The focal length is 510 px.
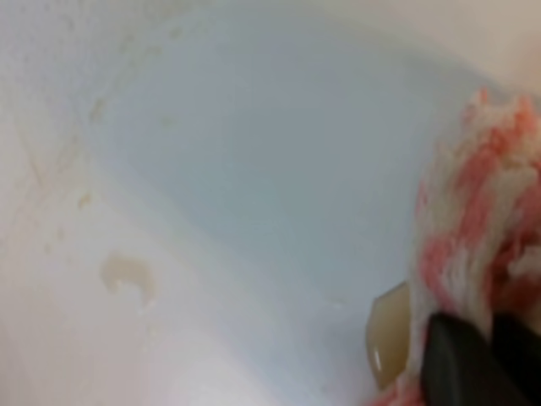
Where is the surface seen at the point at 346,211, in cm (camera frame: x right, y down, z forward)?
(2.2, -0.2, 13.4)

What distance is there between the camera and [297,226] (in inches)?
5.52

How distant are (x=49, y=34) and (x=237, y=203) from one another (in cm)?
8.5

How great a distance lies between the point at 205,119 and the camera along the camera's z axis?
148mm

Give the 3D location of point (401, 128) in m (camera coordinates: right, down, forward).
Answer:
(0.034, -0.022, 0.125)

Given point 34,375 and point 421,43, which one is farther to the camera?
point 34,375

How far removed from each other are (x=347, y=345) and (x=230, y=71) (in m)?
0.081

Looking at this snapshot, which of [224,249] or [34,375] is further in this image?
[34,375]

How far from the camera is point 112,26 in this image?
157mm

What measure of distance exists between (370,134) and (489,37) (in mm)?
33

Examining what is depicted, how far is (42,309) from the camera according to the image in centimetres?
18.9

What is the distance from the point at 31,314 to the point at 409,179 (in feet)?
0.476

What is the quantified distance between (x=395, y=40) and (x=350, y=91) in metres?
0.015

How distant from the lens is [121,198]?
0.542 ft

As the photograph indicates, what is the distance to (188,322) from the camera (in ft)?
0.529

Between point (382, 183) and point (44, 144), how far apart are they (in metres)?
0.115

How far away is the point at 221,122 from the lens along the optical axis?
145 millimetres

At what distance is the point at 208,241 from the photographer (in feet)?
0.503

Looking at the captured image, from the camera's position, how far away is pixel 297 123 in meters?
0.136

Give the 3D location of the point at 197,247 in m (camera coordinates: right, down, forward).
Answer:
(-0.019, 0.009, 0.155)
